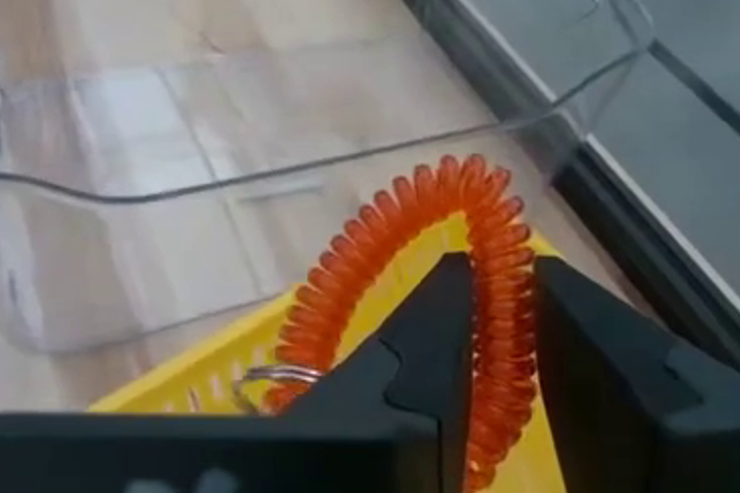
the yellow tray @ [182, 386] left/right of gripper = left
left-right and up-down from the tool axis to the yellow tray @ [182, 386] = left 8 cm, then down 6 cm
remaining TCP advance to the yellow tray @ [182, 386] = 5 cm
